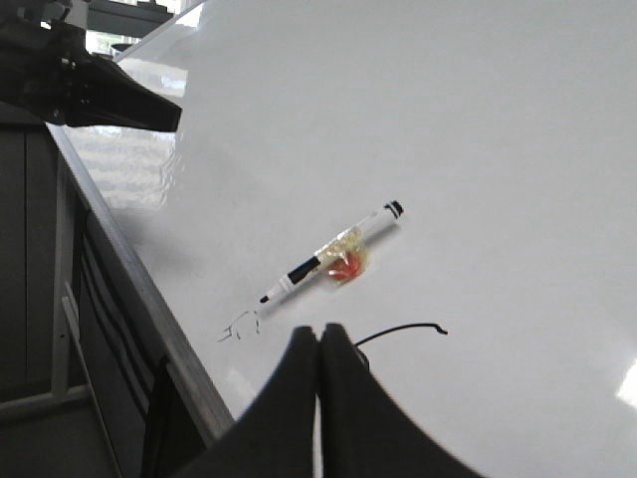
Between the point at x=426, y=430 and the point at x=266, y=353, the lens is nearest to the point at x=426, y=430.
A string stretched from the point at x=332, y=226 to the point at x=461, y=200 would measure 11.4 centimetres.
Comparing the point at x=497, y=192 and the point at x=233, y=133, the smaller distance from the camera belongs to the point at x=497, y=192.
The point at x=478, y=398 has a depth from the camera of 30.4 centimetres.
The z-distance from the camera to the point at x=461, y=200 is 40.1 centimetres.
Along the camera's viewing axis, the point at x=332, y=226 is 44.2 centimetres out.
From the point at x=478, y=398 to the point at x=426, y=430 it is 3.8 centimetres.
